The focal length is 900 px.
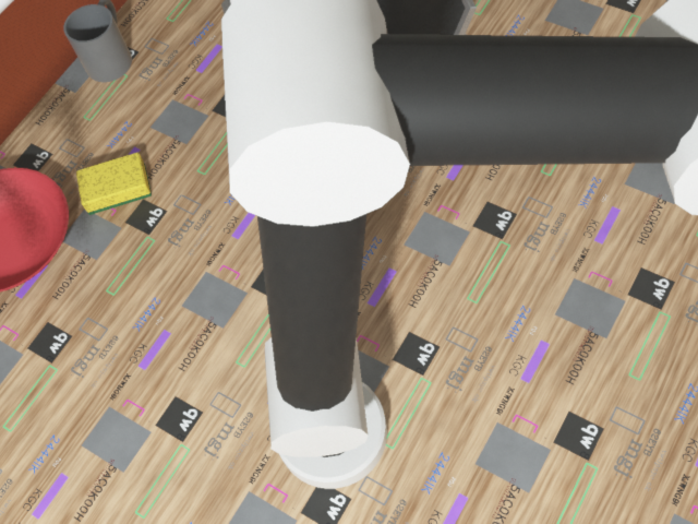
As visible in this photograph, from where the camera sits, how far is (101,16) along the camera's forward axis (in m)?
1.26

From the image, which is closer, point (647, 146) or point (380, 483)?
point (647, 146)

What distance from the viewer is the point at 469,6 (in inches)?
40.35

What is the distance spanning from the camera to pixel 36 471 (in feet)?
3.35

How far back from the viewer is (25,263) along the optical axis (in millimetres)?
1149

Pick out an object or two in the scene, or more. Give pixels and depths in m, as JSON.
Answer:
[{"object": "sponge", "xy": [113, 183], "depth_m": 1.162}, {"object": "mug", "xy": [103, 50], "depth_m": 1.231}]

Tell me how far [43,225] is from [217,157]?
9.65 inches

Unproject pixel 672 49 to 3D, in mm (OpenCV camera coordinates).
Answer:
(177, -116, 492)

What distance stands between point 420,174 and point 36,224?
50.8 centimetres

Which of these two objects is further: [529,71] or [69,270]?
[69,270]

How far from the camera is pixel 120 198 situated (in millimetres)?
1165

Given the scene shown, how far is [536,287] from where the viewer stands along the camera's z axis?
3.478 ft

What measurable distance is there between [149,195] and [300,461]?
1.406 ft

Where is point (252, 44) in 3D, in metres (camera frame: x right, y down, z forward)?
(-0.050, -0.112, 0.460)

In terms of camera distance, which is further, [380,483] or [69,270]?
[69,270]

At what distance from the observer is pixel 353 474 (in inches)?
37.29

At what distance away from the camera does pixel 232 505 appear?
3.208ft
